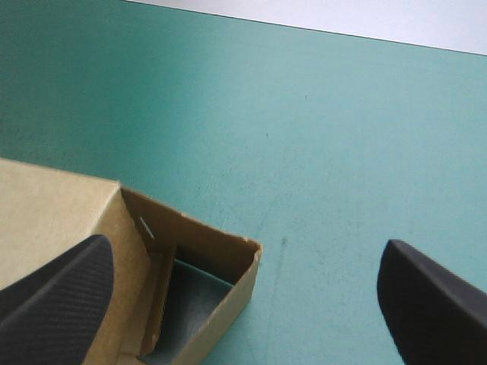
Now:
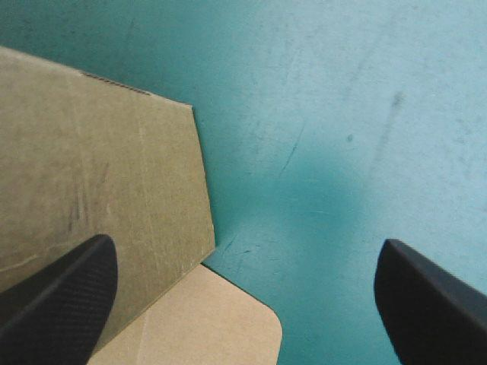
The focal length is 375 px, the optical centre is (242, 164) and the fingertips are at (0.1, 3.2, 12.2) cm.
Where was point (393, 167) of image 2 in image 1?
[287, 281]
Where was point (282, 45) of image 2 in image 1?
[217, 212]
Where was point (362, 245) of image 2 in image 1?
[276, 337]
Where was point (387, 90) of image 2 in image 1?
[277, 236]
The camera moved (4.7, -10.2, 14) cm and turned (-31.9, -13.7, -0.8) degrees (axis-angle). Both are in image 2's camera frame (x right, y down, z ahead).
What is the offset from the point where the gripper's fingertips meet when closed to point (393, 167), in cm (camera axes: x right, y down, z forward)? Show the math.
Same point in image 1: (287, 281)
Lens distortion: small
Corrected for the turn = (287, 281) rotated by (31.9, 13.7, 0.8) degrees = (383, 67)
Shift in y = 67 - 167 = -100 px
Pixels from centre = 67 - 164 = -97 px
Depth = (focal length · move down - pixels from centre · move ahead) / shift = (375 · (-10.2) - (-97) · 14) / (-100) = (-3825 - (-1358)) / (-100) = -2467 / (-100) = 24.7 cm
Right of the camera = (x - centre x) · depth / focal length = (393 - 242) · 24.7 / 375 = 9.9 cm
Down from the camera = (y - centre y) · depth / focal length = (167 - 164) · 24.7 / 375 = 0.2 cm
Offset = (right, down, depth) - fingertips = (9.9, 0.2, 24.7) - (0.1, 3.2, 12.2) = (9.8, -3.0, 12.5) cm
Is that point where the fingertips would close? no
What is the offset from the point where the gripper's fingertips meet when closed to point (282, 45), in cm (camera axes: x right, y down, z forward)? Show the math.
Same point in image 1: (217, 212)
Lens distortion: small
Corrected for the turn = (217, 212) rotated by (31.9, 13.7, 0.8) degrees = (313, -9)
Shift in y = -9 - 45 = -54 px
Pixels from centre = -9 - 164 = -173 px
Depth = (focal length · move down - pixels from centre · move ahead) / shift = (375 · (-10.2) - (-173) · 14) / (-54) = (-3825 - (-2422)) / (-54) = -1403 / (-54) = 26.0 cm
Right of the camera = (x - centre x) · depth / focal length = (282 - 242) · 26.0 / 375 = 2.8 cm
Down from the camera = (y - centre y) · depth / focal length = (45 - 164) · 26.0 / 375 = -8.3 cm
Offset = (right, down, depth) - fingertips = (2.8, -8.3, 26.0) - (0.1, 3.2, 12.2) = (2.7, -11.5, 13.8) cm
Is that point where the fingertips would close? no
